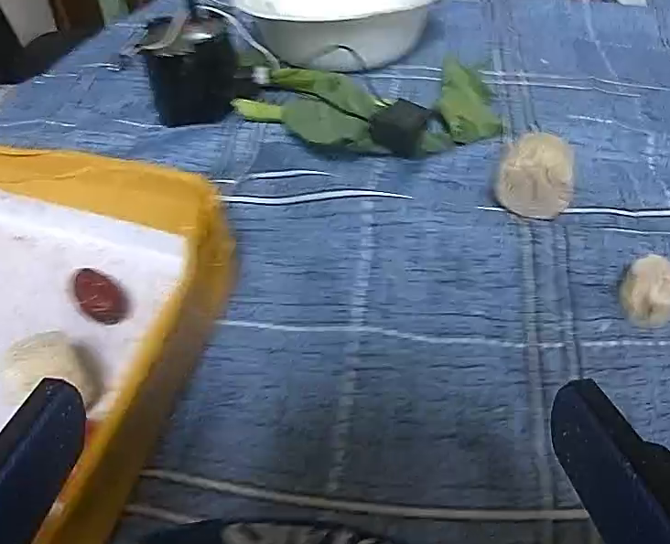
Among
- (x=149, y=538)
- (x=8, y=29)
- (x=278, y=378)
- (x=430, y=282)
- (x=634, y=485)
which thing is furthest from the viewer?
(x=8, y=29)

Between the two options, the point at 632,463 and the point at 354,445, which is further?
the point at 354,445

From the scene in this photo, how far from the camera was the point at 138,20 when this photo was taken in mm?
459

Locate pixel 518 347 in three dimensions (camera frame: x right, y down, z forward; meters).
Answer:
(0.069, 0.030, 0.206)

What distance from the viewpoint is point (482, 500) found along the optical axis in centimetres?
16.6

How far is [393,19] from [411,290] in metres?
0.189

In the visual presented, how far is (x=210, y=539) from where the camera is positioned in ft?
0.534

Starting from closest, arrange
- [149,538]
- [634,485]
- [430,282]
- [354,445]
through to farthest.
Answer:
[634,485]
[149,538]
[354,445]
[430,282]

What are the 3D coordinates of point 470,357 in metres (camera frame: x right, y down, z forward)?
(0.051, 0.032, 0.206)

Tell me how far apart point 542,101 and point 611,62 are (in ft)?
0.297

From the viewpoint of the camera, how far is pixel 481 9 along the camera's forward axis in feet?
1.399

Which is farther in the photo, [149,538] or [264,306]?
[264,306]

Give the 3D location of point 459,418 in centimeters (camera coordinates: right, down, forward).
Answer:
(4.3, 5.1, 18.8)

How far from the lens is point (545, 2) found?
426 mm

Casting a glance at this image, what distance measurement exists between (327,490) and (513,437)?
6.5 cm

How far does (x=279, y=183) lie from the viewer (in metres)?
0.282

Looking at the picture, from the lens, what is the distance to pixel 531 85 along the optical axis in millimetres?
336

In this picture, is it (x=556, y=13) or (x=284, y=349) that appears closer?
(x=284, y=349)

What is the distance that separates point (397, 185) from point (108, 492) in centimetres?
19.0

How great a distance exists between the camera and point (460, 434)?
183mm

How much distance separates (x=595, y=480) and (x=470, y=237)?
0.167m

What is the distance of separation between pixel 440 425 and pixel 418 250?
0.274 ft

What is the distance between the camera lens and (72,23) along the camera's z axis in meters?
1.194
